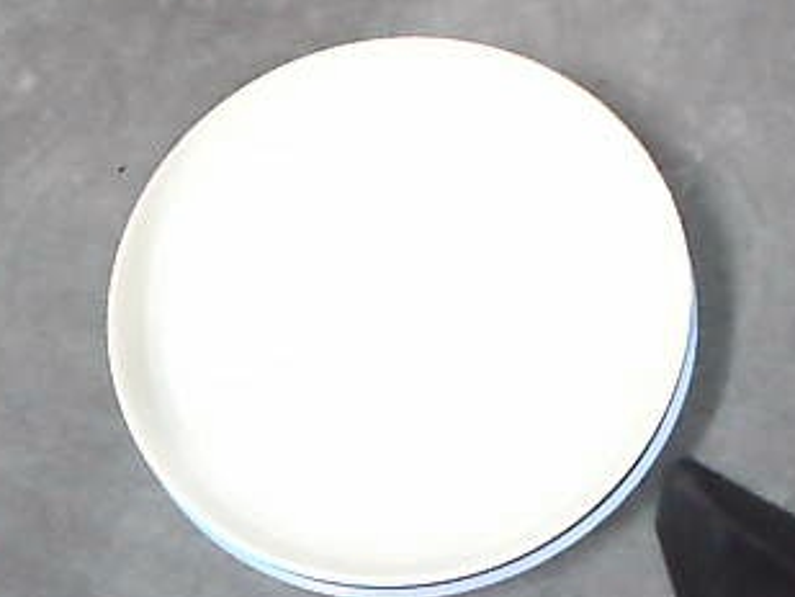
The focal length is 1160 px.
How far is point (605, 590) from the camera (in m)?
0.366
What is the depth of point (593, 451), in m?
0.377
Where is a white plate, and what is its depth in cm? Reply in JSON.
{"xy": [402, 302], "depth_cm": 43.4}
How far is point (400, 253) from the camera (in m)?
0.443
